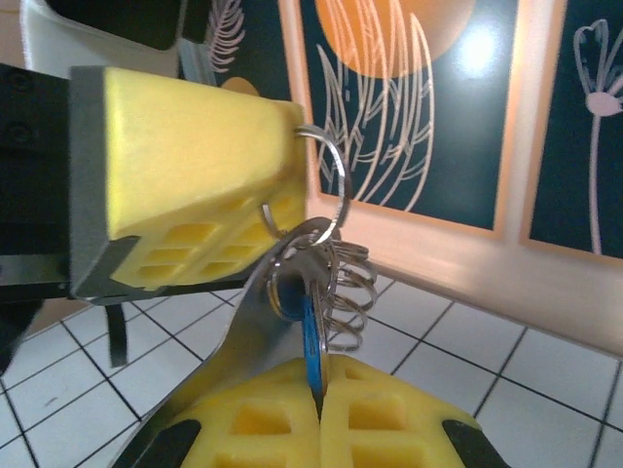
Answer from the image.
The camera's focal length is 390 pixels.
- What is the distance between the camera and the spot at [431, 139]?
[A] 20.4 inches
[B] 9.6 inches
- A
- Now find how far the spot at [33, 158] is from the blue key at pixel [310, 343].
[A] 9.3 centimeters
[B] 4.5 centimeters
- A
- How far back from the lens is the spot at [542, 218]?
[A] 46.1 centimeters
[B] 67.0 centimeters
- A
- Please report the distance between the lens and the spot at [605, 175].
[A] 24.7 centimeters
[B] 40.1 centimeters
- B
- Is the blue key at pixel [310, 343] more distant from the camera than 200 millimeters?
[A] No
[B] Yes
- A
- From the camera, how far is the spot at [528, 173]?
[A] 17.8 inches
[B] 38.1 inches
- A
